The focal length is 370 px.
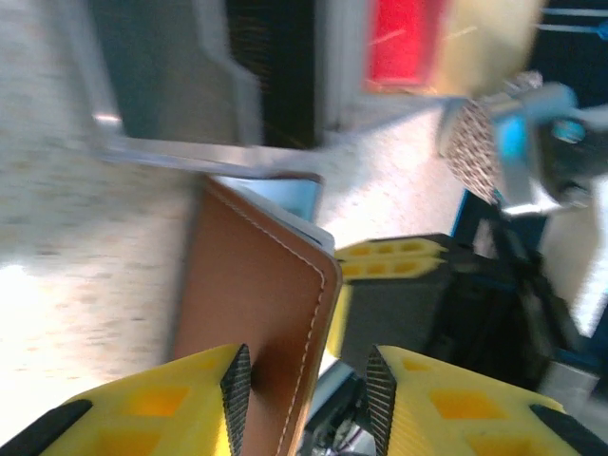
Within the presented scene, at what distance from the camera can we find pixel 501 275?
133 mm

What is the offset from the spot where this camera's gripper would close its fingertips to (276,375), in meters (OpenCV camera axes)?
(-0.009, 0.007, 0.009)

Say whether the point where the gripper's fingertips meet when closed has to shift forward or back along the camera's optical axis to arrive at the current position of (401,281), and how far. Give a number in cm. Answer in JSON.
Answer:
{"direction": "forward", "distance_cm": 4.3}

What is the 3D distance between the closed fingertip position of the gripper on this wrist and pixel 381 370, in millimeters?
20

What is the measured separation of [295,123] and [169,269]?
0.276ft

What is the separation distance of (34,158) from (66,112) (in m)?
0.014

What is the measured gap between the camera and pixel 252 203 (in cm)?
10.4

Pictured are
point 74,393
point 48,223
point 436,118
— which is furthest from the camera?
point 436,118

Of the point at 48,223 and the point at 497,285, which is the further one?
the point at 497,285

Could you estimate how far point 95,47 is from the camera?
9.0cm

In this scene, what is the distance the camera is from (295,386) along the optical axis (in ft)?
0.320

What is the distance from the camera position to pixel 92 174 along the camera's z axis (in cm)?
10.3

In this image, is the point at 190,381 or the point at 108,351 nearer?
the point at 190,381

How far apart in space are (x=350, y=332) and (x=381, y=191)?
154 mm

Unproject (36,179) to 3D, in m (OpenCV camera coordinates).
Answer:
(-0.067, -0.012, 0.092)

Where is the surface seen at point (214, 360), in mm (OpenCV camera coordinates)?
(-19, 28, 78)

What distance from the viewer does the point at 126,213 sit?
116 mm

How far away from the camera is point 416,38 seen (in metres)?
0.102

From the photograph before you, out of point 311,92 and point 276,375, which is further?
point 276,375

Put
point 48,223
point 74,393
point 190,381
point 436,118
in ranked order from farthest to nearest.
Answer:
point 436,118 → point 74,393 → point 48,223 → point 190,381

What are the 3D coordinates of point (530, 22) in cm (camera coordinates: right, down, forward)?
(7.6, -6.8, 12.2)

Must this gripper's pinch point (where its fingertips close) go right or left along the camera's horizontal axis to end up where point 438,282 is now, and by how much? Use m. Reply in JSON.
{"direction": "right", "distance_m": 0.046}

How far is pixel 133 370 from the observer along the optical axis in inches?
5.51

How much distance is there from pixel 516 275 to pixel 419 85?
0.262 ft

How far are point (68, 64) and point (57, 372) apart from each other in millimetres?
92

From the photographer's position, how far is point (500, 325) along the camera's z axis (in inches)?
5.21

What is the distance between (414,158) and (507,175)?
19.9 cm
